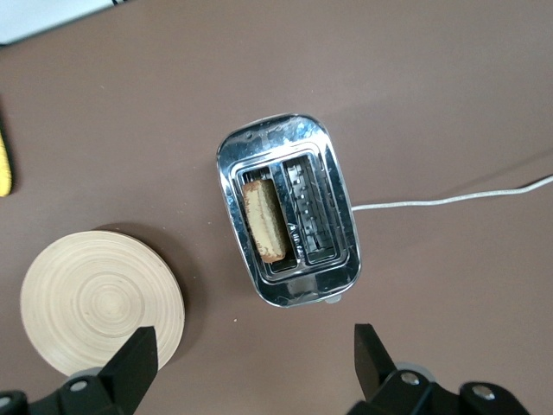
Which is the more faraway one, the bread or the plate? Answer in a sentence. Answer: Between the bread and the plate, the one lying at greater depth is the plate.
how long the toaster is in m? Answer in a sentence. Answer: Along its longest axis, the toaster measures 0.246 meters.
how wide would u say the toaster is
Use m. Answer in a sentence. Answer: Edge to edge, the toaster spans 0.153 meters.
